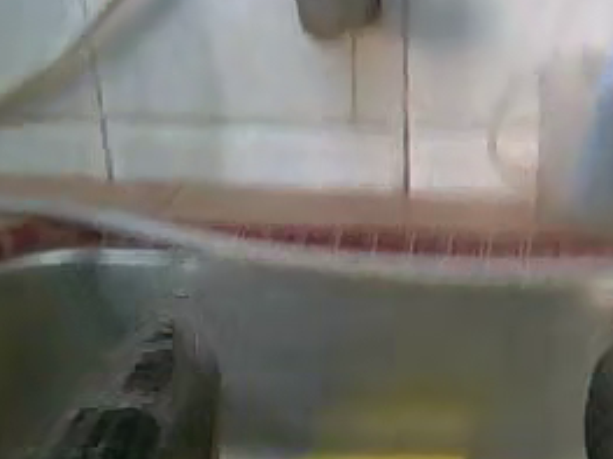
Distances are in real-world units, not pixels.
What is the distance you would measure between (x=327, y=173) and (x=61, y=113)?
0.561 feet

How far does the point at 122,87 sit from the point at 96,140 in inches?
1.55

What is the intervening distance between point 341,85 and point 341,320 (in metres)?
0.140

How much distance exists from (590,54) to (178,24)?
9.05 inches

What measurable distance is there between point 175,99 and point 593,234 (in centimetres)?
25.6

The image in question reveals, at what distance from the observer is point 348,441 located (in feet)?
1.656

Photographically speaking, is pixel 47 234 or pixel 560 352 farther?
pixel 47 234

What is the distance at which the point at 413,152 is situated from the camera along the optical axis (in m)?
0.541

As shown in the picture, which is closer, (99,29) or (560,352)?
(560,352)

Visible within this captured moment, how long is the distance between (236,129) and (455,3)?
0.478 feet

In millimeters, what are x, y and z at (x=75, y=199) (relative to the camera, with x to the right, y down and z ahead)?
(-137, -17, 564)

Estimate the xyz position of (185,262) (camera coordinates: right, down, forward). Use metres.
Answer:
(-0.064, 0.018, 0.498)

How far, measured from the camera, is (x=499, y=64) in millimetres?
513

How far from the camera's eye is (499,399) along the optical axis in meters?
0.471

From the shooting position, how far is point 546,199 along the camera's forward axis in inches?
18.76

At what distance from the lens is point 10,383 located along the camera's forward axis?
0.512 m

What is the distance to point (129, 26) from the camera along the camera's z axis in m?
0.562

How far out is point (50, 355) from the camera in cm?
52.0

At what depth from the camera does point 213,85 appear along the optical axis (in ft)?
1.840

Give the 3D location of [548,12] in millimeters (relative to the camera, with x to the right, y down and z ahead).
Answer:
(125, -111, 497)

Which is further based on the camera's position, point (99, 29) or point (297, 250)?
point (99, 29)
